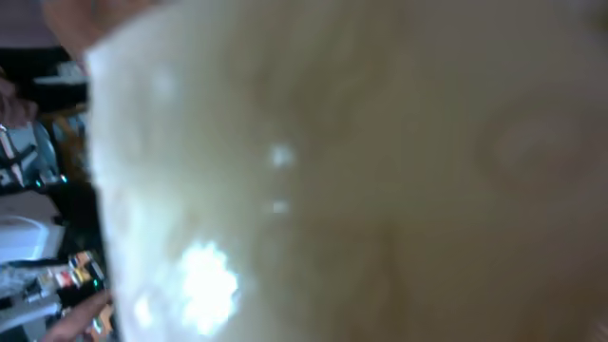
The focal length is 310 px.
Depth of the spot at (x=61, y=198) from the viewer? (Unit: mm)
343 millimeters
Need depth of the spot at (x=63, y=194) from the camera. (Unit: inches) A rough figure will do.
14 inches
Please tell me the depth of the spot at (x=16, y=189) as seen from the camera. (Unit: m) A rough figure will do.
0.33 meters
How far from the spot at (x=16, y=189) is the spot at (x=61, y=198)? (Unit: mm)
40 millimeters
